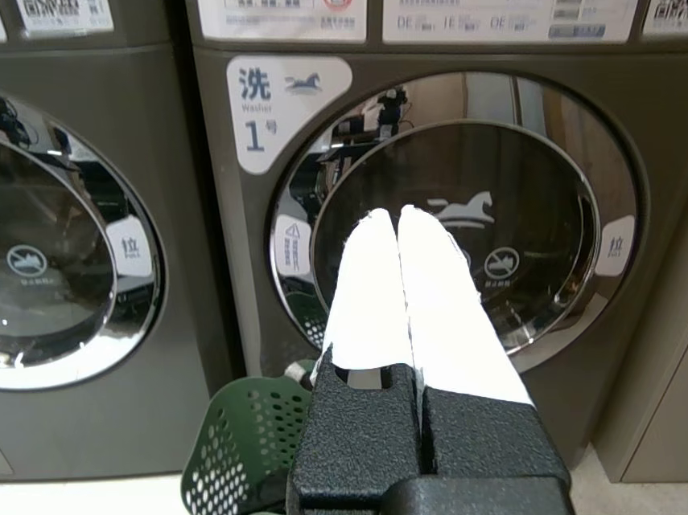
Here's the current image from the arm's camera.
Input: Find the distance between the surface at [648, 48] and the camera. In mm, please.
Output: 591 millimeters.
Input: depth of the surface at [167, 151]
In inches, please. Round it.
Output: 28 inches.
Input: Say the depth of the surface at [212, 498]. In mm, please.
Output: 851 millimeters.
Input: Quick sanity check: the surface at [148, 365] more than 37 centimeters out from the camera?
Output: Yes.
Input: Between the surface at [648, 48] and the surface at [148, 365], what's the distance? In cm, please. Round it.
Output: 87 centimeters.
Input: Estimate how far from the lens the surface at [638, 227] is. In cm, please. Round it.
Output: 74 centimeters.
